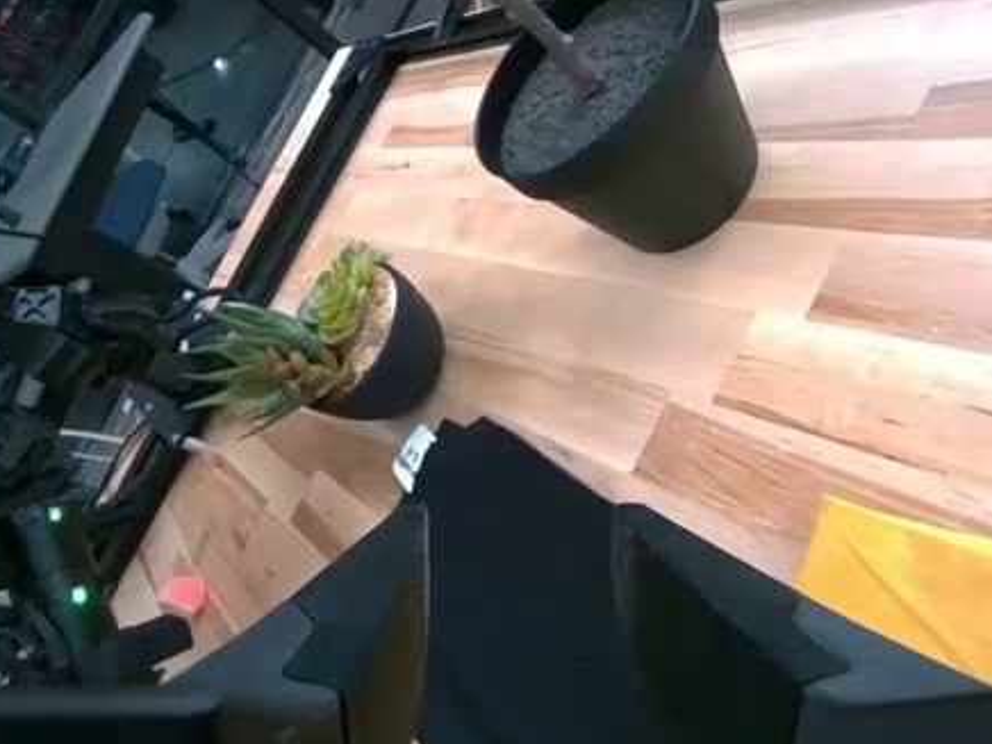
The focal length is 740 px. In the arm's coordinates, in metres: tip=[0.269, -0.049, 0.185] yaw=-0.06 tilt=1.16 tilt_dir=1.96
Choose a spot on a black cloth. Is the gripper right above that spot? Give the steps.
Black cloth: at (540, 740)
Going straight down, the gripper lands at: (954, 735)
Error right in the picture ~ -0.146 m
Error up in the picture ~ 0.015 m
Picture right, in the arm's axes = (cos(yaw), sin(yaw)) = (cos(-0.06), sin(-0.06)) = (0.998, -0.060)
Picture up, in the arm's axes = (-sin(yaw), cos(yaw)) = (0.060, 0.998)
Move = error right * picture right + error up * picture up = -0.146 * (0.998, -0.060) + 0.015 * (0.060, 0.998) = (-0.145, 0.024) m
New position = tip + move = (0.269, -0.049) + (-0.145, 0.024) = (0.124, -0.025) m
Distance to move = sqrt((-0.145)**2 + 0.024**2) = 0.147 m
Lined up (within 0.02 m)? 0.147 >= 0.02, so no
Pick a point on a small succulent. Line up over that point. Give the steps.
Small succulent: at (333, 312)
Going straight down, the gripper lands at: (954, 735)
Error right in the picture ~ -0.227 m
Error up in the picture ~ 0.257 m
Picture right, in the arm's axes = (cos(yaw), sin(yaw)) = (cos(-0.06), sin(-0.06)) = (0.998, -0.060)
Picture up, in the arm's axes = (-sin(yaw), cos(yaw)) = (0.060, 0.998)
Move = error right * picture right + error up * picture up = -0.227 * (0.998, -0.060) + 0.257 * (0.060, 0.998) = (-0.211, 0.270) m
New position = tip + move = (0.269, -0.049) + (-0.211, 0.270) = (0.058, 0.221) m
Distance to move = sqrt((-0.211)**2 + 0.270**2) = 0.343 m
Lined up to begin with (within 0.02 m)? 0.343 >= 0.02, so no
